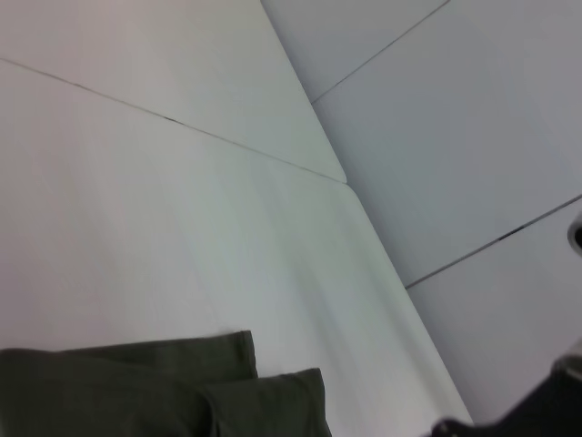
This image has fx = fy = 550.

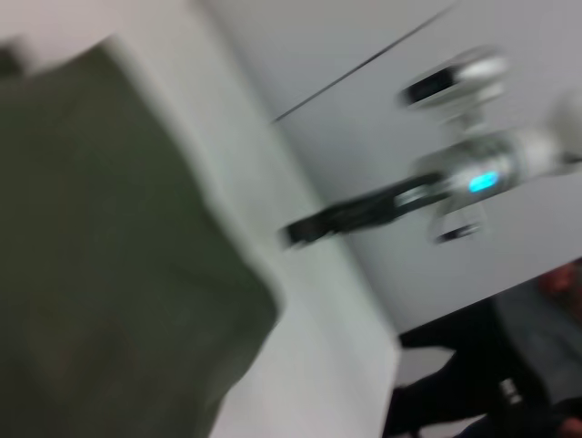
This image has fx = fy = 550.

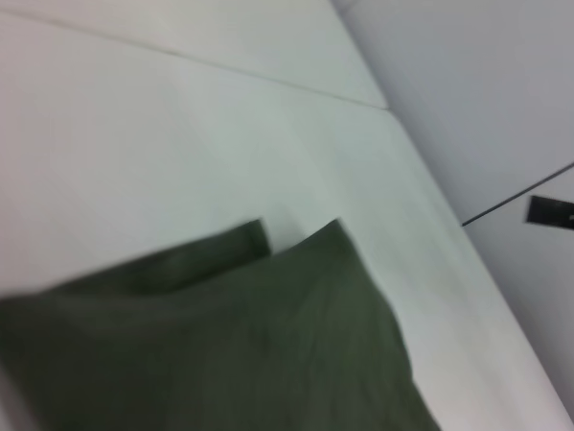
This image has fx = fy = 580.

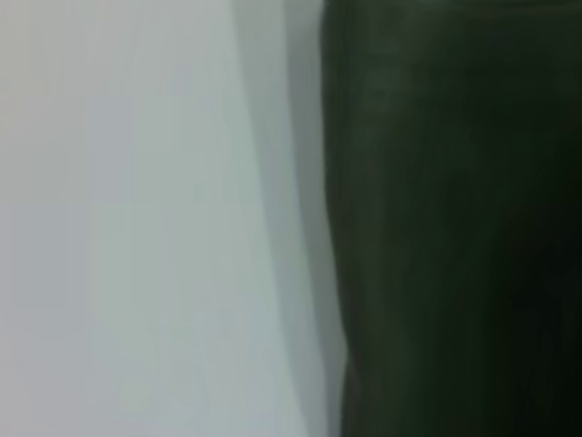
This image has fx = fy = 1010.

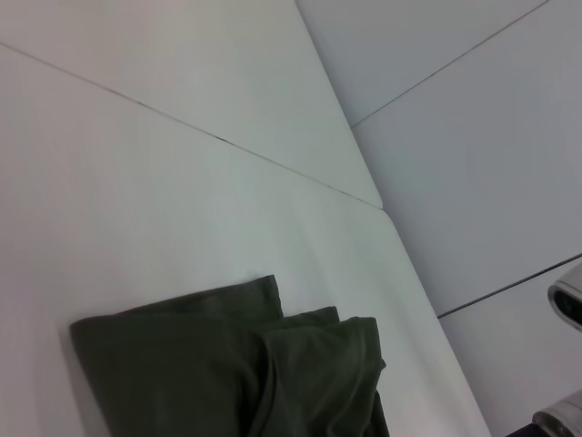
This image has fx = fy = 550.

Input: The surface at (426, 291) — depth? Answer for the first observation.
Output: about 0.899 m
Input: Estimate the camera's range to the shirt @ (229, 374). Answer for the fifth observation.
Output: about 0.362 m
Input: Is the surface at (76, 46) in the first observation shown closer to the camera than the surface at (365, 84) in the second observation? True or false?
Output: true
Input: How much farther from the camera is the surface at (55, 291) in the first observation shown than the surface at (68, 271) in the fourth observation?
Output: 0.163 m
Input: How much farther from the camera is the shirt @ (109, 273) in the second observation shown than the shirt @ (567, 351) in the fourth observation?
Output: 0.066 m
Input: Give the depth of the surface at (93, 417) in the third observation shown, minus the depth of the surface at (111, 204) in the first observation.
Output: -0.174 m
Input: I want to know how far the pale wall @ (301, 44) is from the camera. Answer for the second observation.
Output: about 0.805 m
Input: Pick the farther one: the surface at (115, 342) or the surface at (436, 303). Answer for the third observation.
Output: the surface at (436, 303)
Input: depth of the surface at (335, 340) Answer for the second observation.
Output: about 0.576 m
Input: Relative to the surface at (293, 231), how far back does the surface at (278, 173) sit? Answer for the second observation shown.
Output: about 0.264 m
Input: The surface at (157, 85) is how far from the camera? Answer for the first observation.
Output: about 0.568 m
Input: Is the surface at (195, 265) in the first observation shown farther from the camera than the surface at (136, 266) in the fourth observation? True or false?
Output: true
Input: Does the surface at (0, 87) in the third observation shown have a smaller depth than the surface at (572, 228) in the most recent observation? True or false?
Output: true
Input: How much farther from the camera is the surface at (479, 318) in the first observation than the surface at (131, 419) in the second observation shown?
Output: 0.633 m
